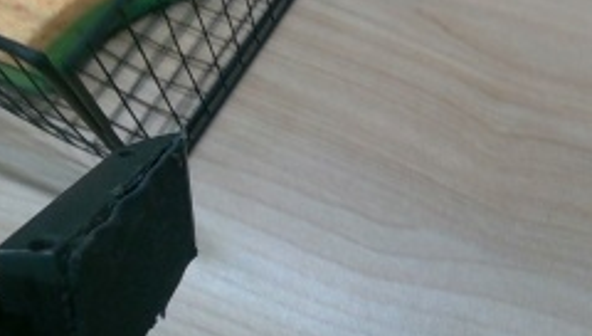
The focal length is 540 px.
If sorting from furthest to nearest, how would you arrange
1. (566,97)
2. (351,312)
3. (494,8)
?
1. (494,8)
2. (566,97)
3. (351,312)

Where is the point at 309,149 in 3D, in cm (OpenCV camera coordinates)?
(0.6, -0.7, 20.4)

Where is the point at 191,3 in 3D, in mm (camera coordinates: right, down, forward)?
(-46, -73, 241)

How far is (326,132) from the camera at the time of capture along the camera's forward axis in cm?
20.6

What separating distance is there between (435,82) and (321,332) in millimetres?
105

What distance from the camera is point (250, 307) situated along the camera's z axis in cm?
18.1

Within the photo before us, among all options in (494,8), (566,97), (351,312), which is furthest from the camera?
(494,8)

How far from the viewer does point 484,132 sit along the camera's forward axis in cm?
19.8

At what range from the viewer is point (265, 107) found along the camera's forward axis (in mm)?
214

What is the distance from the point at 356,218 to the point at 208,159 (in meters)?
0.060

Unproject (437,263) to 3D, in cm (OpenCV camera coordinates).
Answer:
(4.8, 3.2, 17.9)

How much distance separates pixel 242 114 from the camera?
21.4 centimetres

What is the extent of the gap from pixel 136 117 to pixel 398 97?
10.2 cm

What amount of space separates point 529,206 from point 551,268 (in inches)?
0.89

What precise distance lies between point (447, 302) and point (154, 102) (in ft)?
0.440

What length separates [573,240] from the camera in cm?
17.6

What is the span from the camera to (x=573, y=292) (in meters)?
0.169

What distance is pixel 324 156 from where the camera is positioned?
20.1cm

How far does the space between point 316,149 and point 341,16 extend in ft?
0.219

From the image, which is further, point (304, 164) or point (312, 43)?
point (312, 43)

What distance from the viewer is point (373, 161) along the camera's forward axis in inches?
7.81

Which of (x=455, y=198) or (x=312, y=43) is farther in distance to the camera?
(x=312, y=43)

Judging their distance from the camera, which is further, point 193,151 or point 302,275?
point 193,151
